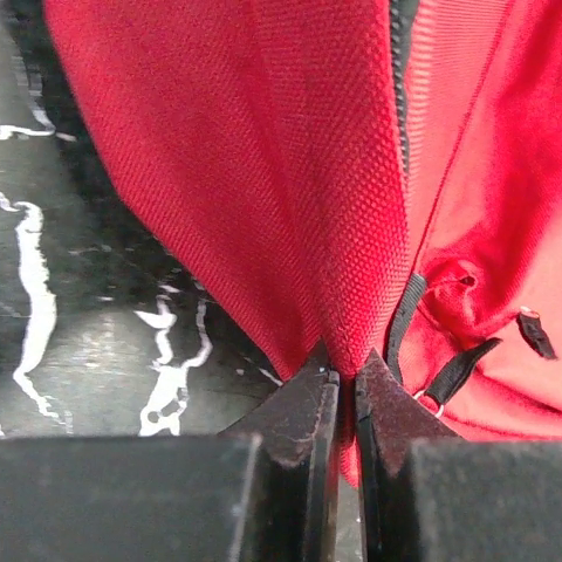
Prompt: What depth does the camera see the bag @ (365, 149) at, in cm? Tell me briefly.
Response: The camera is separated from the bag by 9.6 centimetres.

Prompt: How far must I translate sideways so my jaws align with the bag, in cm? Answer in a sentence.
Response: I need to move sideways to line up with the bag, and the move is 0.4 centimetres right.

